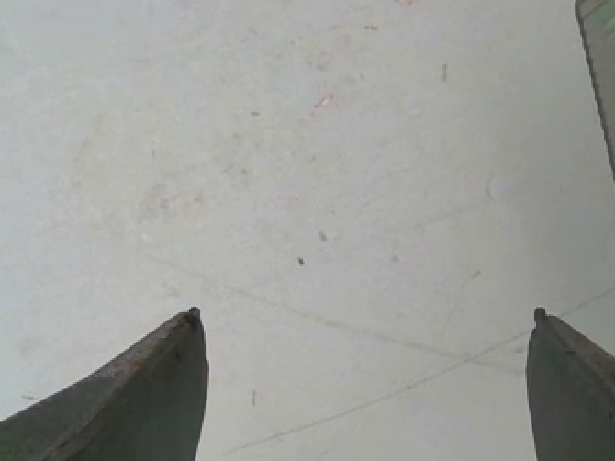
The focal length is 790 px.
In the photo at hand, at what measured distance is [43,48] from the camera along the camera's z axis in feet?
1.15

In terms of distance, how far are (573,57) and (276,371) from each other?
7.51 inches

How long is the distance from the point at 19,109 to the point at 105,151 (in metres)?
0.04

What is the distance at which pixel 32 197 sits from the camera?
1.145 feet

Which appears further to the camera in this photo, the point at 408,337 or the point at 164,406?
the point at 408,337

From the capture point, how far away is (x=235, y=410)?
346mm

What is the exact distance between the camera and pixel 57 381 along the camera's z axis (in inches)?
13.71

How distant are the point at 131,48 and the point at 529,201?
0.608 feet

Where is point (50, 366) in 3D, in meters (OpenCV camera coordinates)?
(-0.109, 0.058, 0.348)

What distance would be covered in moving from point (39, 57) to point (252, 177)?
104mm

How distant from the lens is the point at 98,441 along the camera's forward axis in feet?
0.30

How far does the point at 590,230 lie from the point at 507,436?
0.10 m

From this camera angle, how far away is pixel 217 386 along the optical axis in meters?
0.35

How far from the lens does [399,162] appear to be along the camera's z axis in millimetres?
345

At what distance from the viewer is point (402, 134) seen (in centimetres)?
34.5

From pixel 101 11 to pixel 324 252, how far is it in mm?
141

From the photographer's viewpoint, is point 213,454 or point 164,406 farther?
point 213,454

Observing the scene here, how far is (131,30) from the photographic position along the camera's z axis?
348 mm

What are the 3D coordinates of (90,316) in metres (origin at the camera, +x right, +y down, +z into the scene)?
(-0.092, 0.037, 0.348)

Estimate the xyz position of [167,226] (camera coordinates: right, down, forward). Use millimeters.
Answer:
(-59, -2, 347)

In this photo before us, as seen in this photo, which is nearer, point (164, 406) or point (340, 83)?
point (164, 406)
